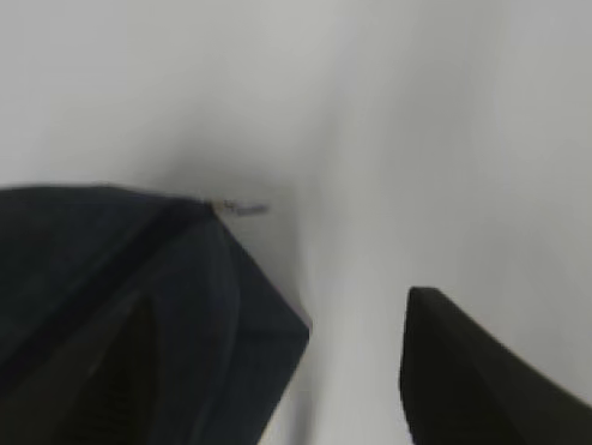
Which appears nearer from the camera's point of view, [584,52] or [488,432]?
[488,432]

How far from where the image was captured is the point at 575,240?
0.297 meters

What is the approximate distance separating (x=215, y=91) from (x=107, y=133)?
2.59 inches

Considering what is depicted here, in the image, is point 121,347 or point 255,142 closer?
point 121,347

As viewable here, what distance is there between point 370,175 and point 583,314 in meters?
0.123

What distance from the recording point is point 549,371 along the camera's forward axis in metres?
0.289

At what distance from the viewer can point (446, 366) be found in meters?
0.096

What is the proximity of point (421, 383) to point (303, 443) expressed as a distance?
7.99 inches

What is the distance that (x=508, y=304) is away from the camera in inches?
11.61

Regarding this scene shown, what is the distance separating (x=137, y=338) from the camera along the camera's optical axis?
10.5 centimetres

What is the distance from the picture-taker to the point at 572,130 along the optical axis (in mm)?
307

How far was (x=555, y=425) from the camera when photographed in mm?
75

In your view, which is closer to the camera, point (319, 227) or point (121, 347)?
point (121, 347)

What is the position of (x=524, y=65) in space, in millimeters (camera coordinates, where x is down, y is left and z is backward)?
(-84, -121, -315)

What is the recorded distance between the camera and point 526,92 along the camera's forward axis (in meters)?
0.312

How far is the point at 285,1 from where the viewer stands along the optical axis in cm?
33.4

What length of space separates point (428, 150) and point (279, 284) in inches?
4.16

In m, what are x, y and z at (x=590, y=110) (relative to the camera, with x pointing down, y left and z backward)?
(-0.058, -0.151, -0.307)

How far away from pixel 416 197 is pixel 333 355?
0.092m

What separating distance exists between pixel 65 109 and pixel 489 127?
0.236 meters

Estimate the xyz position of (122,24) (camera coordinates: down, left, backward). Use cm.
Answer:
(-11.6, 10.1, -34.1)
